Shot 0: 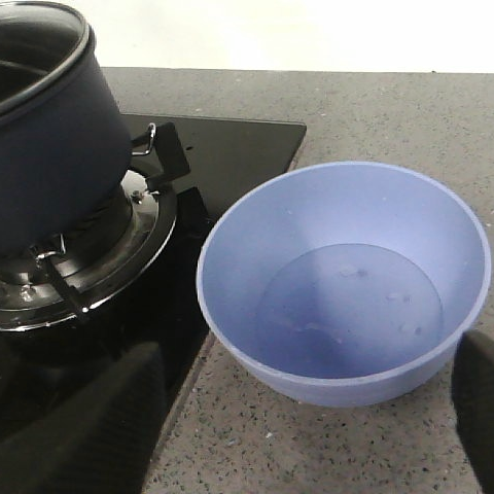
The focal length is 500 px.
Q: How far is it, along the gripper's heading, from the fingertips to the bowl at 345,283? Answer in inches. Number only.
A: 7.4
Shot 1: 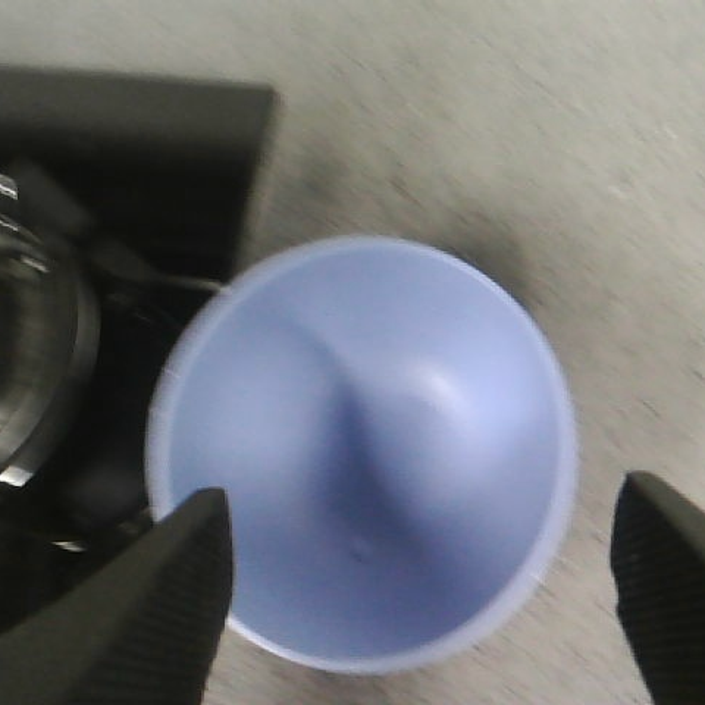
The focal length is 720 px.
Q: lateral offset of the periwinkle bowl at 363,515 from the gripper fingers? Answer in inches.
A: 1.0 left
